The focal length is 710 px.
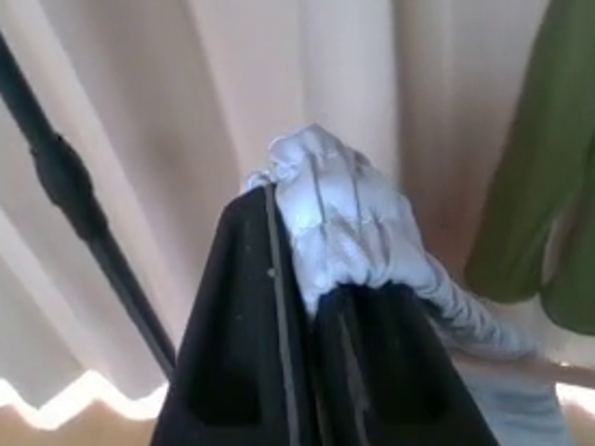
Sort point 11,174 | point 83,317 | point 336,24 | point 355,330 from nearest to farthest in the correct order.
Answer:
point 355,330, point 336,24, point 11,174, point 83,317

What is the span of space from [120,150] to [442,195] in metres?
0.352

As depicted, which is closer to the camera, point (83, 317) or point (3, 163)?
point (3, 163)

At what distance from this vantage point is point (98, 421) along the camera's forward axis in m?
1.313

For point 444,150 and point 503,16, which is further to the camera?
point 444,150

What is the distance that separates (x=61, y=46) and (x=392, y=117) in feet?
0.935

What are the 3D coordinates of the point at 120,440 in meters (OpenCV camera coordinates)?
(-0.335, 0.406, 1.279)

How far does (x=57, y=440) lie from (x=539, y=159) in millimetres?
1059

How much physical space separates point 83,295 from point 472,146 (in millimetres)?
582

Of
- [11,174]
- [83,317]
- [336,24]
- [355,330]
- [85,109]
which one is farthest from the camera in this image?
[83,317]

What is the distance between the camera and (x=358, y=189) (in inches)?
4.78

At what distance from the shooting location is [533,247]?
723mm

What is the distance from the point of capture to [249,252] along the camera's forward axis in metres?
0.108

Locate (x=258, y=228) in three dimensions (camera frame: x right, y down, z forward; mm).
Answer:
(-7, 1, 114)

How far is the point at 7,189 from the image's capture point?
2.627 ft

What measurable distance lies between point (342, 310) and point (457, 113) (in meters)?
0.648

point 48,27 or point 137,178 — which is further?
point 137,178

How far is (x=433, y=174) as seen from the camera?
0.775m

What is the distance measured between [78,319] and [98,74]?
1.776 ft

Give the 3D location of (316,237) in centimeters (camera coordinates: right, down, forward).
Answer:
(0.3, 0.2, 11.0)

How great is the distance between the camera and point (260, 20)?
2.102ft

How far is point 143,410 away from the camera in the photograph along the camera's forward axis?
1.313 m

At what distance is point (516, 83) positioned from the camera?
64.0cm
